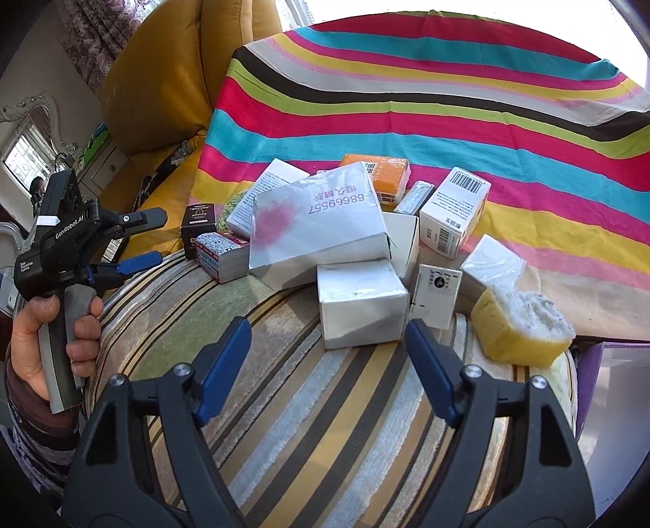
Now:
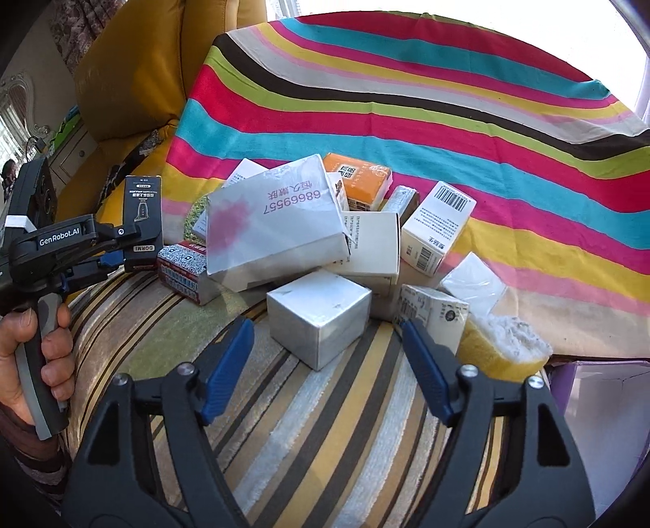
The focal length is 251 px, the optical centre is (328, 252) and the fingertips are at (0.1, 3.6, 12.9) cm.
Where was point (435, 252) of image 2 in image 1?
[452, 232]
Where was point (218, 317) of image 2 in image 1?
[250, 297]
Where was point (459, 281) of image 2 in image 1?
[480, 263]
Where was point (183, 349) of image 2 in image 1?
[216, 325]
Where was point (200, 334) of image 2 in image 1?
[233, 312]
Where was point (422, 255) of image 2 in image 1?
[441, 236]
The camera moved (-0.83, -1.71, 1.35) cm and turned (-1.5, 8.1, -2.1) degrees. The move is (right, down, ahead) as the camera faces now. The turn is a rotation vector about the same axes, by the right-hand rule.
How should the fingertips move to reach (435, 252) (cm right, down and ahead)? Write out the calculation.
In image 1: (452, 232)
Lens distortion: too large to triangulate
Estimated depth ≈ 16.9 cm
Right of the camera ≈ 7.7 cm
Down from the camera ≈ 0.0 cm
From the fingertips = (right, down, depth) − fingertips = (7.7, 0.0, 16.9) − (0.1, 3.6, 12.9) = (7.6, -3.6, 4.0) cm
Between the fingers? no
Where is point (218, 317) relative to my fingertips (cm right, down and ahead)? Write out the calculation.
In image 1: (250, 297)
Lens distortion: too large to triangulate
Estimated depth ≈ 15.5 cm
Right of the camera ≈ -7.5 cm
Down from the camera ≈ 4.4 cm
From the fingertips = (right, down, depth) − fingertips = (-7.5, 4.4, 15.5) − (0.1, 3.6, 12.9) = (-7.6, 0.8, 2.6) cm
Between the fingers? no
